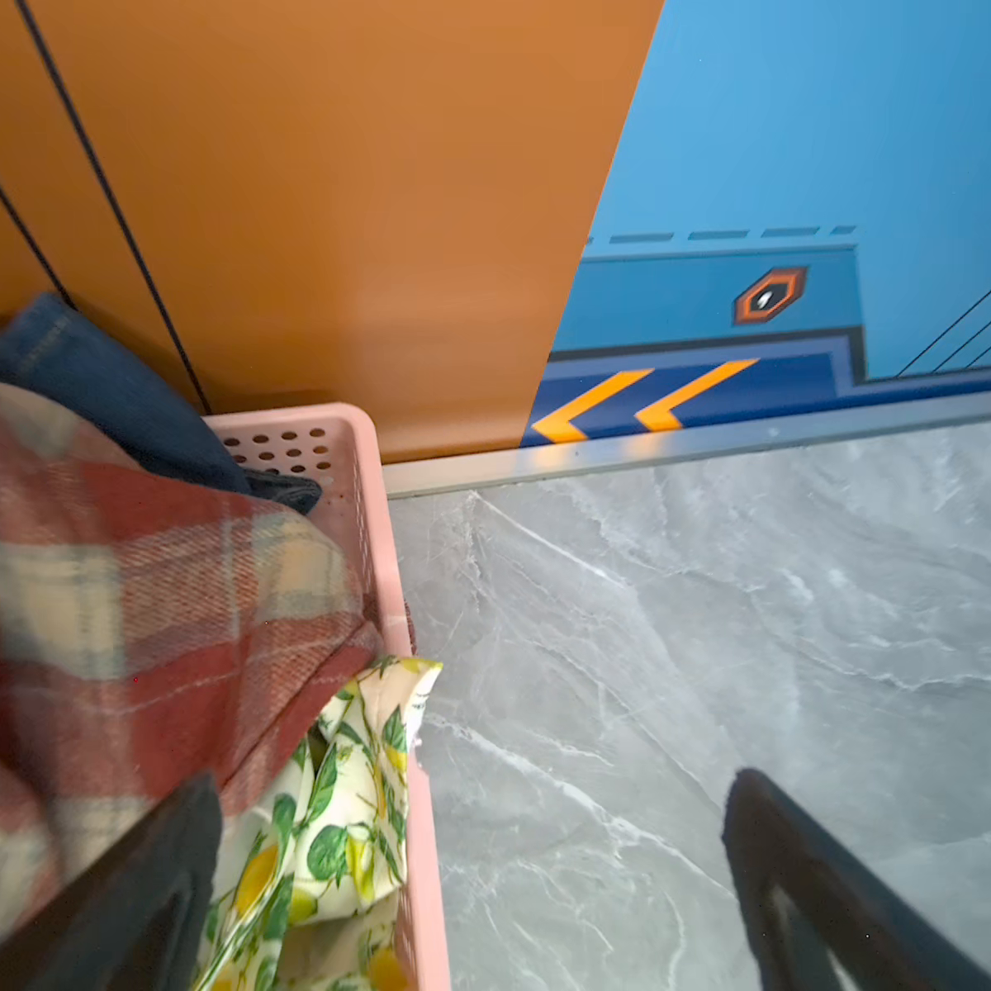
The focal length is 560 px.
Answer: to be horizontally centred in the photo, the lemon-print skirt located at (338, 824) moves right.
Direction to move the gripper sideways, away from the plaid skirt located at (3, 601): right.
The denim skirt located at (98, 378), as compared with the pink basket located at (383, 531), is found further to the left in the image.
